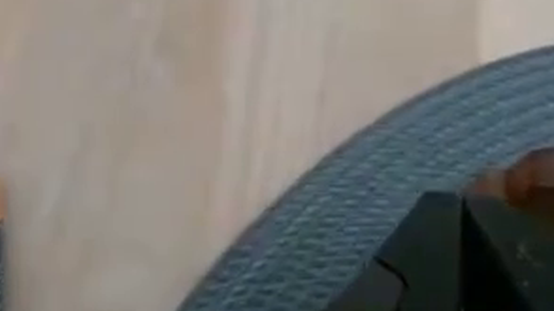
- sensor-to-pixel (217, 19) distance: 18.1 centimetres.
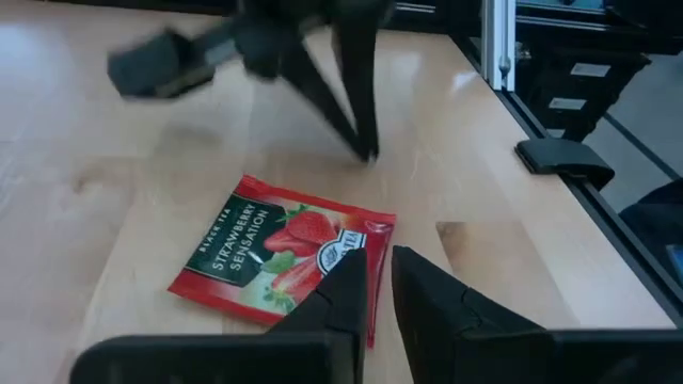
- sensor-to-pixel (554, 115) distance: 43.0 centimetres.
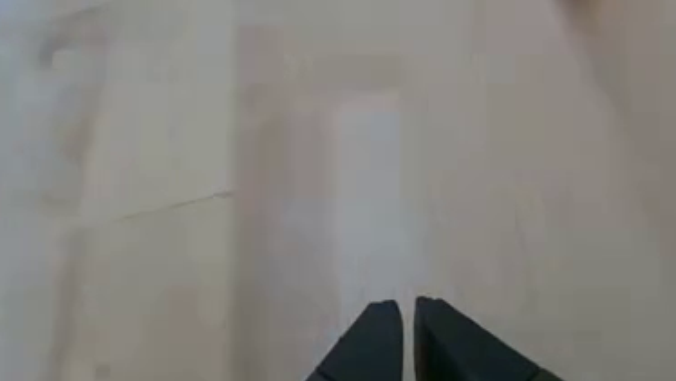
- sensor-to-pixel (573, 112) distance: 13.8 centimetres.
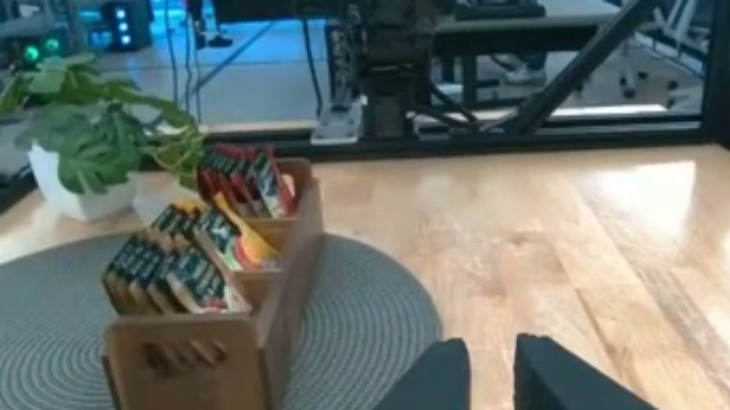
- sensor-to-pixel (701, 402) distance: 34.6 centimetres.
